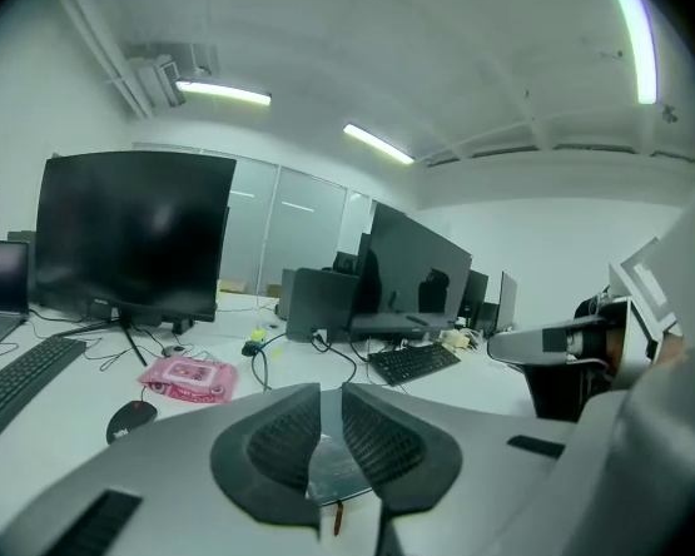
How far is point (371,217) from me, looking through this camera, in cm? I'd estimate 383.0 centimetres.
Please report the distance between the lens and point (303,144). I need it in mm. Estimated at 2994 millimetres.
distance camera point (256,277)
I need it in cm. It's roughly 291.5 centimetres from the lens.
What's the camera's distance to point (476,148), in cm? The camera is 304.1 centimetres from point (476,148).
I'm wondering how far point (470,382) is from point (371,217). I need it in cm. Estimated: 365.2 centimetres.
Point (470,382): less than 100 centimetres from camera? Yes.
